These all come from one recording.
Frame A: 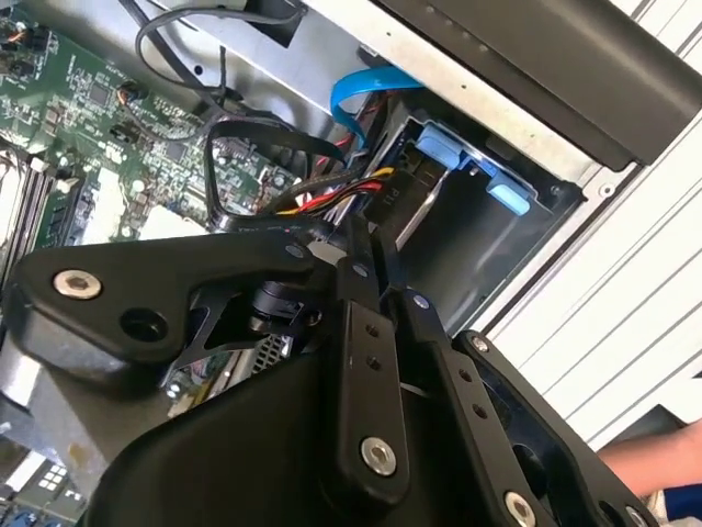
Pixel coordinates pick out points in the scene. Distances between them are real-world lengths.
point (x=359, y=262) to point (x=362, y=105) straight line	10 centimeters.
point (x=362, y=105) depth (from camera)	20 centimeters.
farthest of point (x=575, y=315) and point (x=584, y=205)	Point (x=575, y=315).
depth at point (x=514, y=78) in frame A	13 centimeters.
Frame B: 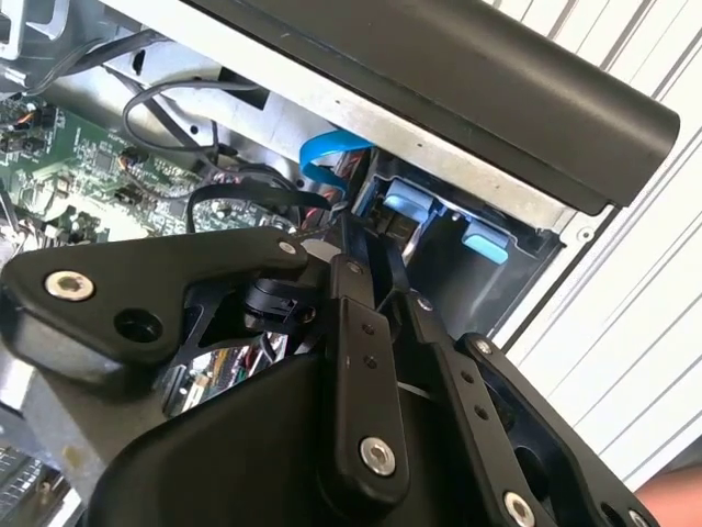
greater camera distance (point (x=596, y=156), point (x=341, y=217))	Point (x=341, y=217).
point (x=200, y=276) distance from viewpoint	9 centimeters.
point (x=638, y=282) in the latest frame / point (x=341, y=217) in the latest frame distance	26 centimeters.
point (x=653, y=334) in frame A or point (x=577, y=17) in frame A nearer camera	Point (x=577, y=17) in frame A.
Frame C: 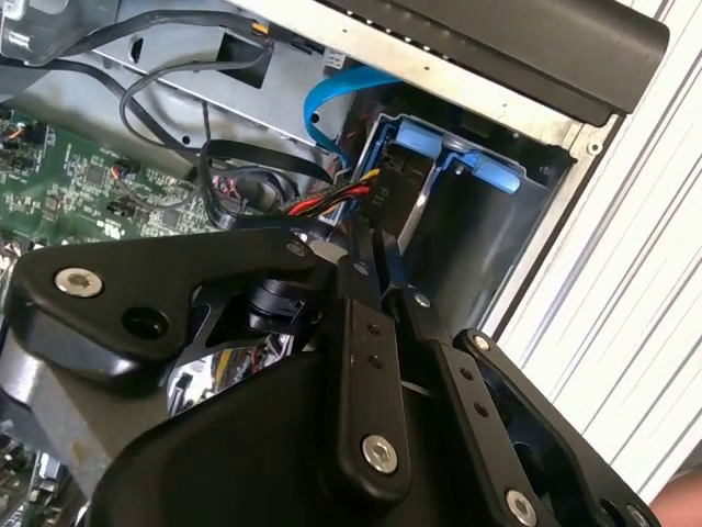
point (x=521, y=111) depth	14 centimeters.
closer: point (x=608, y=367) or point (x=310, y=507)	Point (x=310, y=507).
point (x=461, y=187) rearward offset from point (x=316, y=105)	10 centimeters.
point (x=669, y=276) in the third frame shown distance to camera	31 centimeters.
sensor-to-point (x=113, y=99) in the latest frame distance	30 centimeters.
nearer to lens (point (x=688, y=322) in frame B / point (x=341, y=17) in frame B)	Point (x=341, y=17) in frame B.
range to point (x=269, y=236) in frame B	11 centimeters.
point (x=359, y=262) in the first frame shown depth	13 centimeters.
